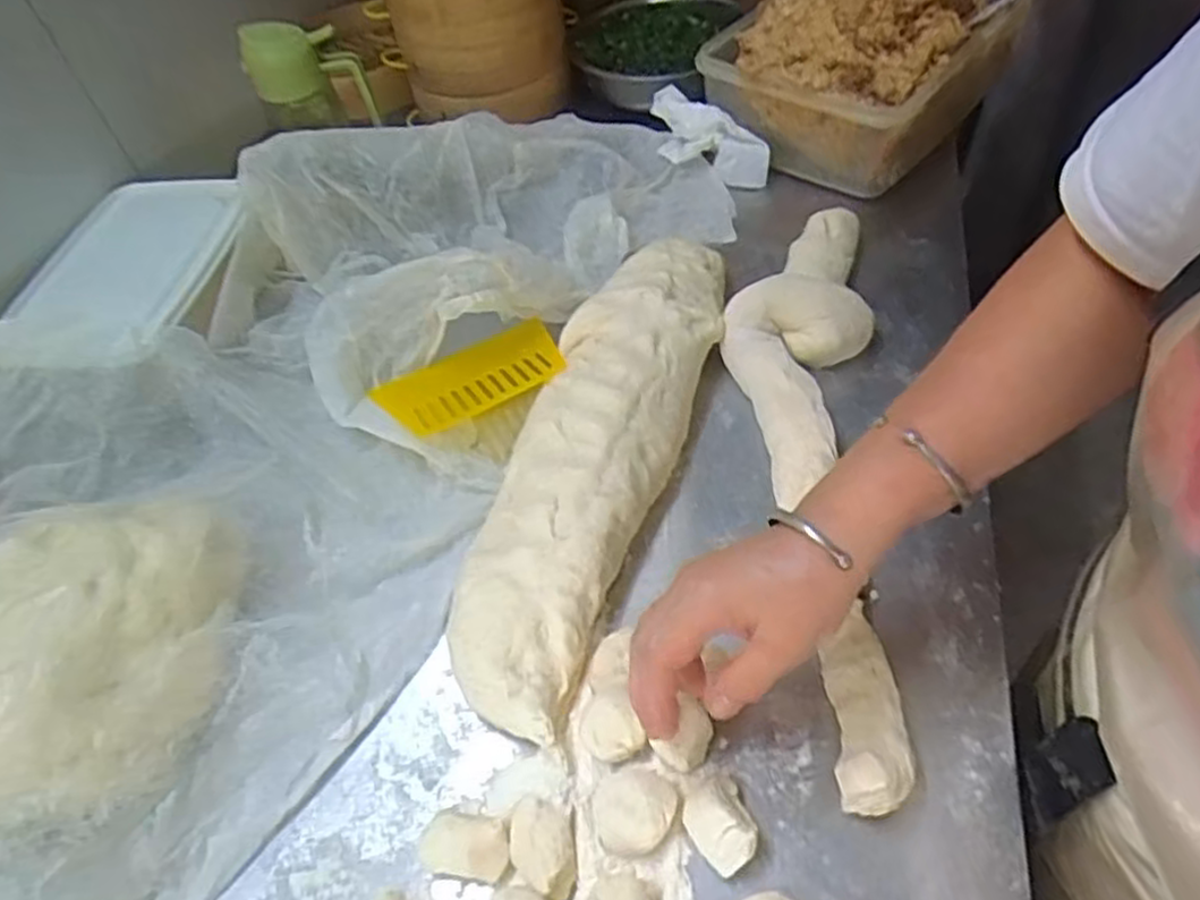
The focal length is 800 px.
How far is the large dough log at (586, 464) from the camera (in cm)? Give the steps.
Endpoints: (688, 240), (484, 722)
Real size: about 35.9 cm
Size in the image = sqrt((688 - 484)^2 + (722 - 240)^2) = 523 px
Depth = focal length * real size / size in the image = 800 * 35.9 / 523 = 54.9 cm
